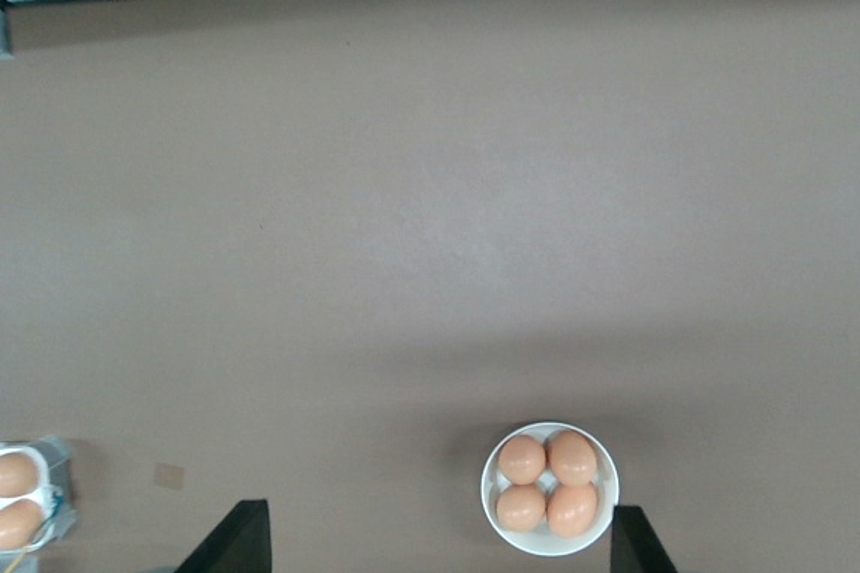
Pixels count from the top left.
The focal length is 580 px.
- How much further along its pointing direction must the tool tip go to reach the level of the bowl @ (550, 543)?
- 32.7 cm.
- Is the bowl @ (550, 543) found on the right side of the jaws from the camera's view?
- Yes.
